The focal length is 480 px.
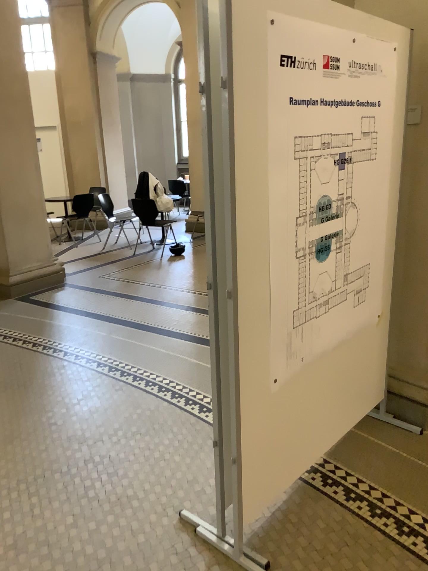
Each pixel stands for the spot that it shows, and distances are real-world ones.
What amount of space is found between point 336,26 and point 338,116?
294 millimetres

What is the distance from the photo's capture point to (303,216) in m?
1.69

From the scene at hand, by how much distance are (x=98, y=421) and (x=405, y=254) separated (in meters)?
1.91

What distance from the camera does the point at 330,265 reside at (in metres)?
1.89

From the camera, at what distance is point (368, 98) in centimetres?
191

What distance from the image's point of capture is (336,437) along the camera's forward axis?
2.26 meters

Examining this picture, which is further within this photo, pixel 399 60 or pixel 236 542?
pixel 399 60

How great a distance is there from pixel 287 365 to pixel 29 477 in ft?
4.61

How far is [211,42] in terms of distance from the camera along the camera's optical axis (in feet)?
4.33

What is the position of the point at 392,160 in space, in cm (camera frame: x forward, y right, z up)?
(219, 82, 57)

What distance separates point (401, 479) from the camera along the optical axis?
2.15 metres

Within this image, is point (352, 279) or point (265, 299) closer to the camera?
point (265, 299)

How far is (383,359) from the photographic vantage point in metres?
2.54

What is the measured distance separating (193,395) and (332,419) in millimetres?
1028

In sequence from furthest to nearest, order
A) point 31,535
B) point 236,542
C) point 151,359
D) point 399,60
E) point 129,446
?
point 151,359, point 129,446, point 399,60, point 31,535, point 236,542

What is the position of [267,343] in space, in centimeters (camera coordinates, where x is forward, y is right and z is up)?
(166, 18, -21)

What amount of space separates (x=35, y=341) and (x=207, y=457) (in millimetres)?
2155

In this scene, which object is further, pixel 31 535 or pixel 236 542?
pixel 31 535

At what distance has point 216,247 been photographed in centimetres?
156

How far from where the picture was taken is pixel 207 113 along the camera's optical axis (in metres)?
1.42

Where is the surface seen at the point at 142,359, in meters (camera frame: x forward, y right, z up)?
(3.48, -0.53, -0.55)

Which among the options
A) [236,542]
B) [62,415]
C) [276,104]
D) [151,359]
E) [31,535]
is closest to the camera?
[276,104]

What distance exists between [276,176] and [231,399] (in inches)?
29.3
